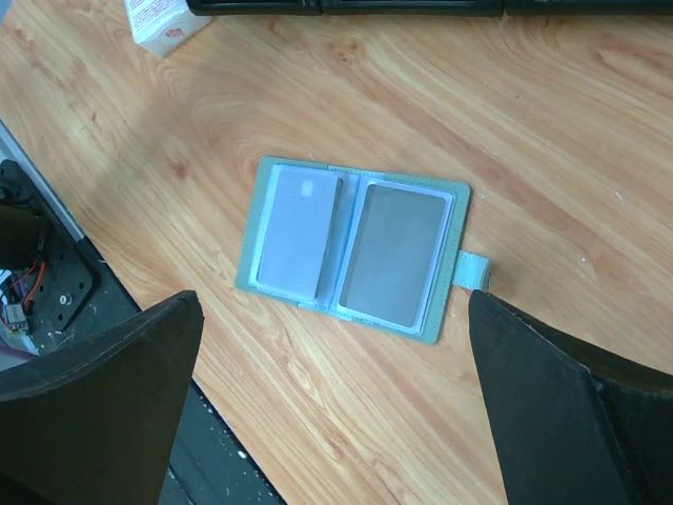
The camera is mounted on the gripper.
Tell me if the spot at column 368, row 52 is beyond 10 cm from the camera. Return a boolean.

true

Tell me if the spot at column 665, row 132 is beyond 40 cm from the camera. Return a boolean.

false

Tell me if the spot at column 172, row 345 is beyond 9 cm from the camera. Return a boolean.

true

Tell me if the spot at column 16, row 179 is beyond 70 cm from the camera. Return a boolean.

false

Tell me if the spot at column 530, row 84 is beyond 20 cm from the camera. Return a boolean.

true

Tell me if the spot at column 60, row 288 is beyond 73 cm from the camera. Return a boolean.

false

